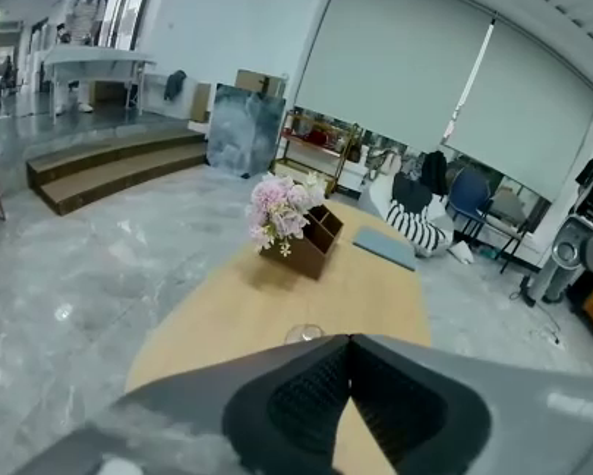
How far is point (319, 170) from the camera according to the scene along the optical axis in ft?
7.442

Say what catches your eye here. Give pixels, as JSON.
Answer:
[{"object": "small container", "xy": [302, 334]}]

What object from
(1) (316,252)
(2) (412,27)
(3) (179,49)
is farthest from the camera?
(3) (179,49)

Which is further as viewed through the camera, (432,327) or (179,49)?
(179,49)

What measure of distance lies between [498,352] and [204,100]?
350.4 cm

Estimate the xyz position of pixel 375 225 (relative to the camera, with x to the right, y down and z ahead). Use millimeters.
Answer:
(309, -47, 828)

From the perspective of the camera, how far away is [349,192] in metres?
2.292

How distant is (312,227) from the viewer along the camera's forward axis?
0.545 m

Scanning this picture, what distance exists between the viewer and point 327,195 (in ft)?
6.762

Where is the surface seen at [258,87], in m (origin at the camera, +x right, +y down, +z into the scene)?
(-0.443, -1.511, 2.001)

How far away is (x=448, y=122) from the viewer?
169.9 centimetres

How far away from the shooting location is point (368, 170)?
2079 mm

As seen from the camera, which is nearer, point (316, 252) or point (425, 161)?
point (316, 252)

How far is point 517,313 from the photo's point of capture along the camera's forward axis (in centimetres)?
115.0

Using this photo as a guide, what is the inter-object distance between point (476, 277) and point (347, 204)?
1369mm

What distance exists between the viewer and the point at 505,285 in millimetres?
1458

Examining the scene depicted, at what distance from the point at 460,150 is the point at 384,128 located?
2.780 feet

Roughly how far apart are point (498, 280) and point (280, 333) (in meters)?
2.186
